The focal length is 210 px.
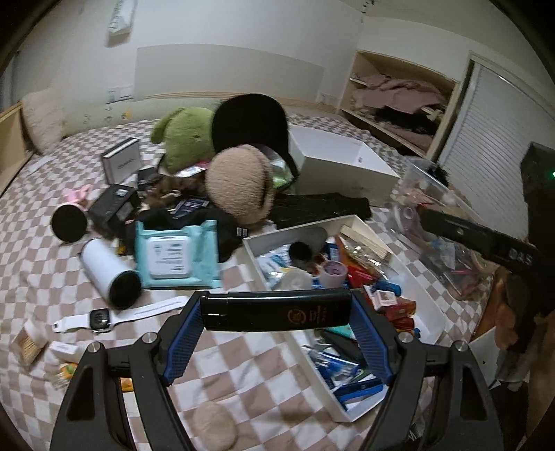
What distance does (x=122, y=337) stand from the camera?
22.3cm

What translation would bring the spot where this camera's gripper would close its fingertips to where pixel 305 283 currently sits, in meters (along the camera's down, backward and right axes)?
(0.034, -0.185, 0.046)

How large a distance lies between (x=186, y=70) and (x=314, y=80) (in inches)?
33.05

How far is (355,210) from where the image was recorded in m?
0.509

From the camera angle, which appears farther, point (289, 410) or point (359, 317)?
point (289, 410)

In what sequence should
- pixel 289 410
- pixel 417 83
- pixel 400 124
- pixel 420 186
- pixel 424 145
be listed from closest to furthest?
1. pixel 289 410
2. pixel 420 186
3. pixel 417 83
4. pixel 424 145
5. pixel 400 124

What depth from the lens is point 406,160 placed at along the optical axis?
0.423 metres

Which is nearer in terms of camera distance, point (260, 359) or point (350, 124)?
point (260, 359)

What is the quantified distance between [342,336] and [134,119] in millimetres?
1164

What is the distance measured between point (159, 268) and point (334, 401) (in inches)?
11.77

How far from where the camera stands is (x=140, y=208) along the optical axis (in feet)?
1.275

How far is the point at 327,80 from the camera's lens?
1.173 meters

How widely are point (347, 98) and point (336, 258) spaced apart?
4.974ft

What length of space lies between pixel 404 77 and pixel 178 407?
1.813 m

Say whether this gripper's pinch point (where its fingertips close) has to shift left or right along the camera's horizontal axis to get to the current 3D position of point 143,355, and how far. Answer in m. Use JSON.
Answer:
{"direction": "left", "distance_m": 0.049}

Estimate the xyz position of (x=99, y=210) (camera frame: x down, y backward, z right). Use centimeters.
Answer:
(-5.6, -32.0, -35.7)

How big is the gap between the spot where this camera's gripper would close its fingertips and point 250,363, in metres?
0.179

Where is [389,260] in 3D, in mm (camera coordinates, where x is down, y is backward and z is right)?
(46, -395, 235)

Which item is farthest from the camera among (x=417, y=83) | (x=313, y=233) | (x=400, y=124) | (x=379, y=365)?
(x=400, y=124)

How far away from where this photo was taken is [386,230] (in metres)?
0.524

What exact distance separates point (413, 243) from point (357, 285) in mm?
290

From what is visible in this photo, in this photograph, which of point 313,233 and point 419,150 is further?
point 419,150

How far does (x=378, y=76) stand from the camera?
3.388 ft

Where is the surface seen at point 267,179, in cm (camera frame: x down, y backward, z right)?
(-11.8, -42.2, -1.6)

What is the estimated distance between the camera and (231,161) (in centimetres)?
36.0

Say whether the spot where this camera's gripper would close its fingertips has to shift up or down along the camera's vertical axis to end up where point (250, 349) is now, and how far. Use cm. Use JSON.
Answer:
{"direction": "down", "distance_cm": 11.7}

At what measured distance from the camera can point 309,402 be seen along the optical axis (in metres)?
0.215
